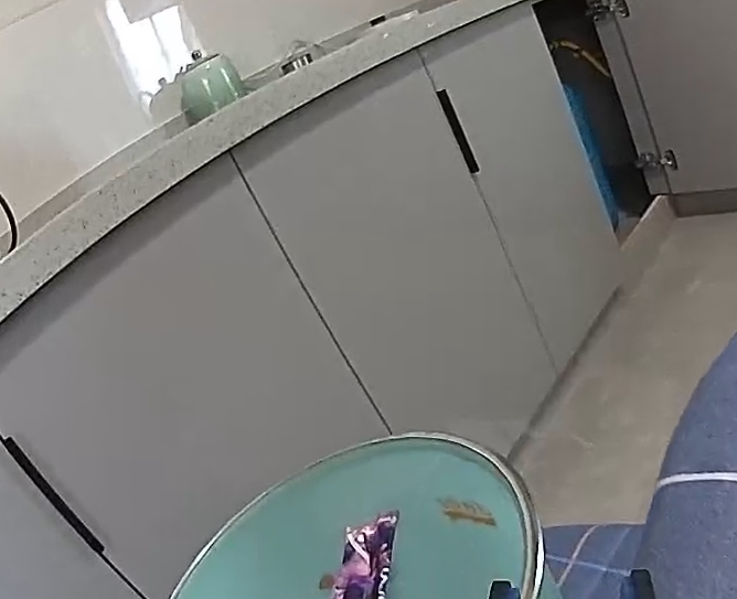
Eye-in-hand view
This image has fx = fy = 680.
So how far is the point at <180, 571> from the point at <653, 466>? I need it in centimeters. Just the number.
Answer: 77.9
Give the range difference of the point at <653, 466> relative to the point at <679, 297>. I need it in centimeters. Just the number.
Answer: -40.4
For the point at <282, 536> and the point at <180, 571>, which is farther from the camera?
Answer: point at <180, 571>
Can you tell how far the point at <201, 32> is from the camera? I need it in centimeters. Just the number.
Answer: 142.2
